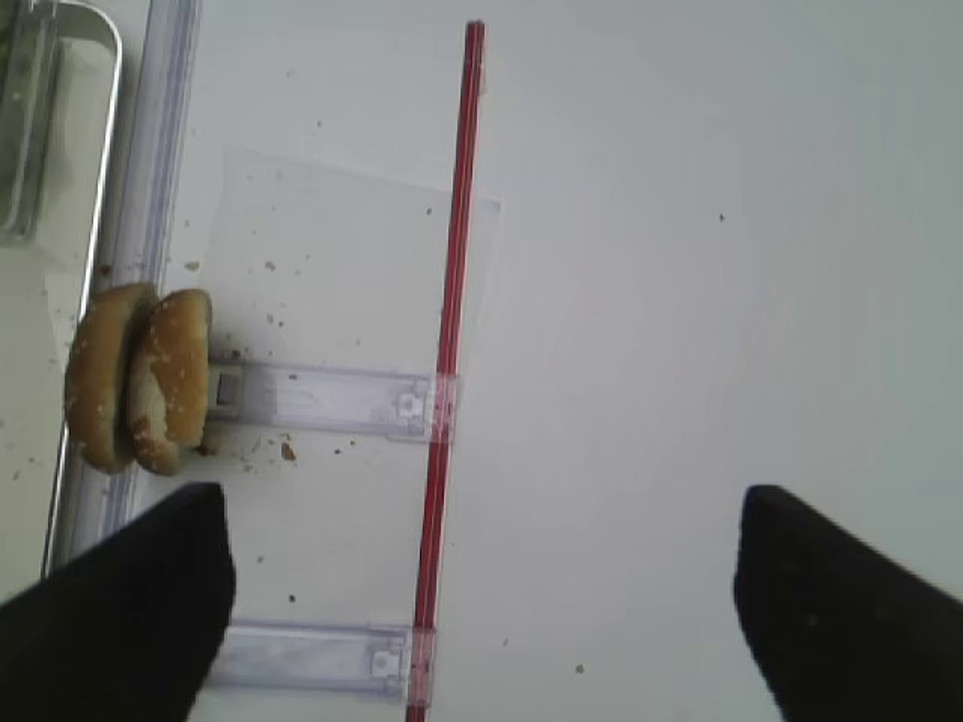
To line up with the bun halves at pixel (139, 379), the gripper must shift left.
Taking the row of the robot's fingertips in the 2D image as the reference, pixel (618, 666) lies below it.
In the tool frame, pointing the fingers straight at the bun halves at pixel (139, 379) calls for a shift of 147 millimeters left and 59 millimeters down.
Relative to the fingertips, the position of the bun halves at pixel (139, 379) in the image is higher.
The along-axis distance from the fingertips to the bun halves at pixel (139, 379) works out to 191 millimeters.
